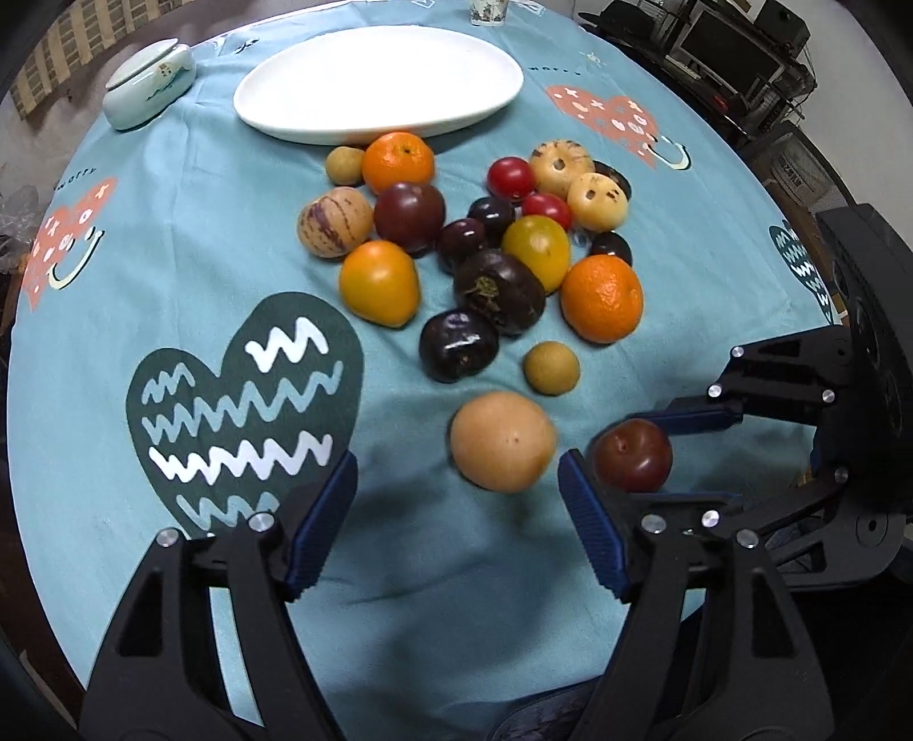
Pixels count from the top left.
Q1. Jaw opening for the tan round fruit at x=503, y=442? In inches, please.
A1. approx. 1.7 in

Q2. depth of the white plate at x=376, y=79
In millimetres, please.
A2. approx. 246 mm

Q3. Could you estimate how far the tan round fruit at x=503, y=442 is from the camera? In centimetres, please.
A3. approx. 13.3 cm

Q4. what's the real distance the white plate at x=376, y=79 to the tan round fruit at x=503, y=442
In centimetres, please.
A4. approx. 33.2 cm

